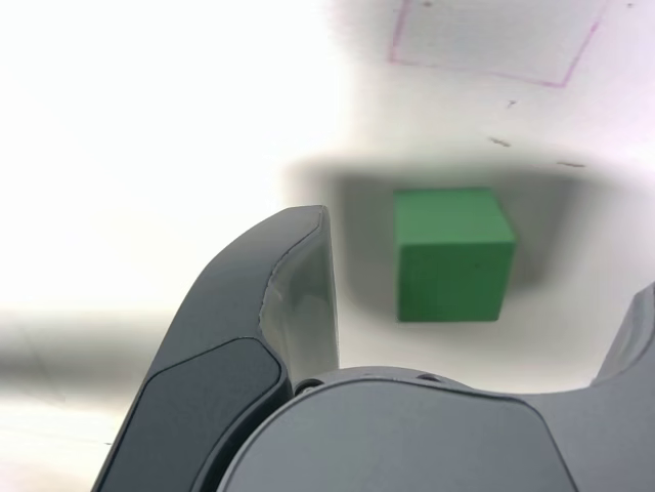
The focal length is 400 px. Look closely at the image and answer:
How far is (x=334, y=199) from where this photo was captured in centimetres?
17.8

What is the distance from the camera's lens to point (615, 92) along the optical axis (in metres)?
0.141

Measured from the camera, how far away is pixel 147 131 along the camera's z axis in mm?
166

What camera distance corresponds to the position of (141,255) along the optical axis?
8.16 inches

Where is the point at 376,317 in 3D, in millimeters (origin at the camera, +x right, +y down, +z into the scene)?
(28, 39, 219)

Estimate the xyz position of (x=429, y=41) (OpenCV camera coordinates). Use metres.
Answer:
(0.036, -0.071, 0.137)

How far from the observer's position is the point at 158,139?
0.168m

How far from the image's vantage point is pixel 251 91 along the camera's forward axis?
0.152m

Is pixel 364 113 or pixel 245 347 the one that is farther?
pixel 364 113

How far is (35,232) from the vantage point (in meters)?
0.204

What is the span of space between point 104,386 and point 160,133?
210 millimetres

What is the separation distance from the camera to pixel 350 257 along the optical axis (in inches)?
7.74

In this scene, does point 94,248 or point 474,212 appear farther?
point 94,248

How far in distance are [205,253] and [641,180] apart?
196mm

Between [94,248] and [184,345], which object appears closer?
[184,345]

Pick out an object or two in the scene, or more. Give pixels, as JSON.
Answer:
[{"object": "green cube", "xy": [452, 255]}]

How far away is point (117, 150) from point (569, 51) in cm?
17.9

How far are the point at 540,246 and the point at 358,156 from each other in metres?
0.095
